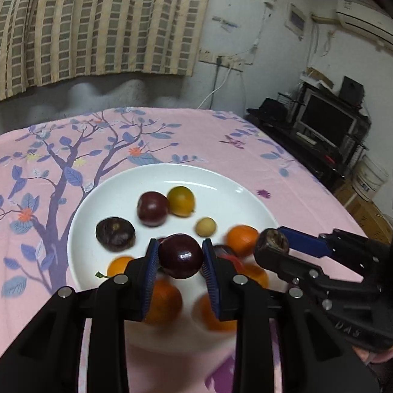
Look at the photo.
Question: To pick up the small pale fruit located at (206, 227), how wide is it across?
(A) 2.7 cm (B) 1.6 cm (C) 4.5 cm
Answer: (A) 2.7 cm

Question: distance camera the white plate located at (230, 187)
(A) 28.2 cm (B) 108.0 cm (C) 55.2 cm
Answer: (A) 28.2 cm

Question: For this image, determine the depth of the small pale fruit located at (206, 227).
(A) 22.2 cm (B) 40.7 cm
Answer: (A) 22.2 cm

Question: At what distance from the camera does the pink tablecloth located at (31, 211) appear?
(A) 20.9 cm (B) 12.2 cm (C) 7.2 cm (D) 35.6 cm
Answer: (A) 20.9 cm

